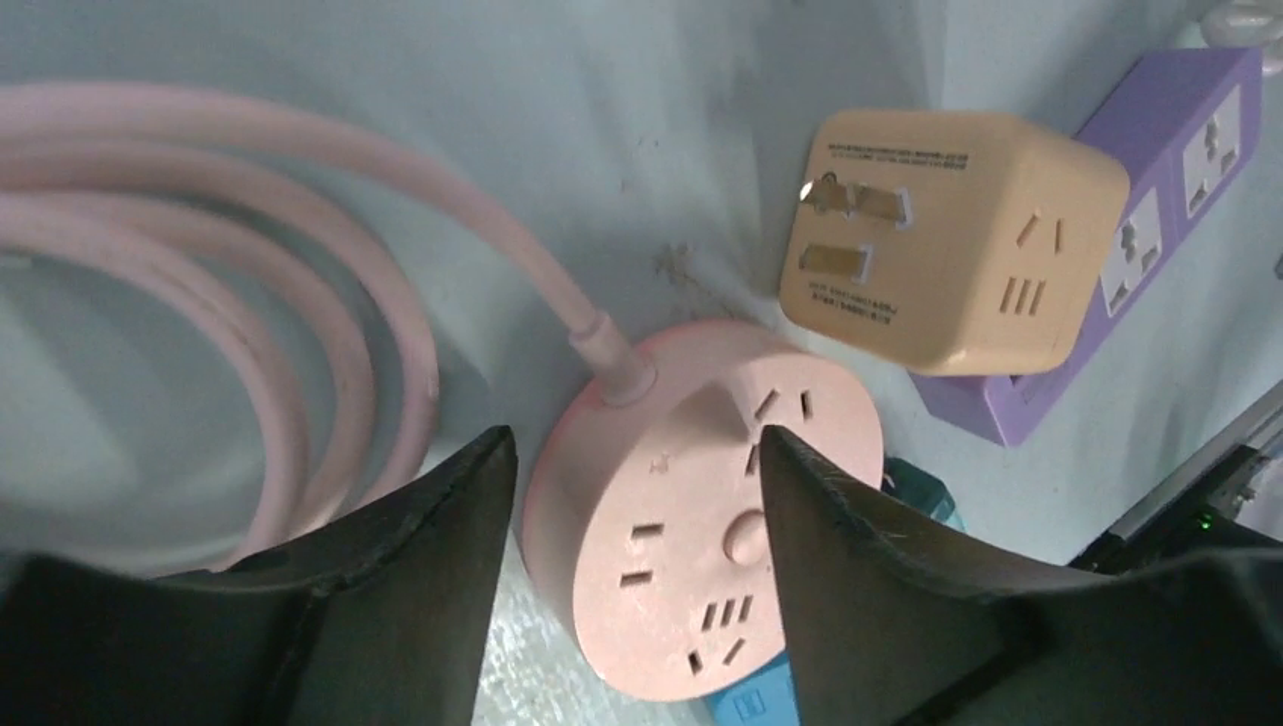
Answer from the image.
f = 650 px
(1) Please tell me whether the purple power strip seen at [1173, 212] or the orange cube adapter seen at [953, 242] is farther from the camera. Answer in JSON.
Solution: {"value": "purple power strip"}
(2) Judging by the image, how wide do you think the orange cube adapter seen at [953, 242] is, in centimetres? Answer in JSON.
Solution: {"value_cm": 7.6}
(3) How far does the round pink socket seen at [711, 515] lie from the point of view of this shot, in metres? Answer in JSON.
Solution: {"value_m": 0.156}
